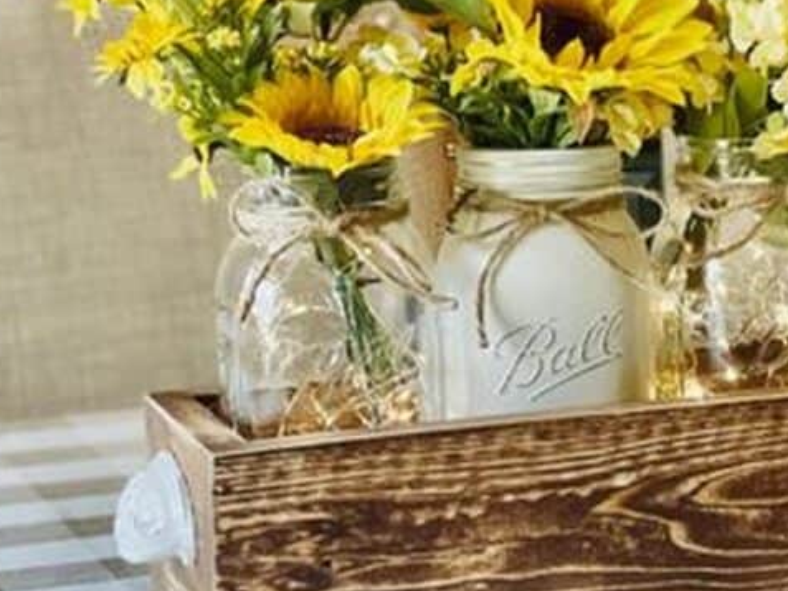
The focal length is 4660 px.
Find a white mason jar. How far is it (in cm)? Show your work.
Location: (539, 288)
Opposite edges: (529, 411), (552, 152)
Size in the image = √((552 − 529)² + (411 − 152)²) = 260 px
Real size ≈ 9.4 cm
Distance = focal length × real size / size in the image = 4660 × 9.4 / 260 = 168.5 cm
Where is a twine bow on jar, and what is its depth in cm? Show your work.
Location: (541, 218)
Opposite edges: (453, 233), (661, 210)
Size in the image = √((661 − 453)² + (233 − 210)²) = 209 px
Real size ≈ 7.5 cm
Distance = focal length × real size / size in the image = 4660 × 7.5 / 209 = 167.2 cm
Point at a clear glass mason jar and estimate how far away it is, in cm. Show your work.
Location: (321, 304)
Opposite edges: (308, 433), (327, 175)
Size in the image = √((327 − 308)² + (433 − 175)²) = 259 px
Real size ≈ 9.3 cm
Distance = focal length × real size / size in the image = 4660 × 9.3 / 259 = 167.3 cm
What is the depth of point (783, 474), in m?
1.709
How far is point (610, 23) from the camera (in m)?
1.675
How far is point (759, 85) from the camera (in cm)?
171.8
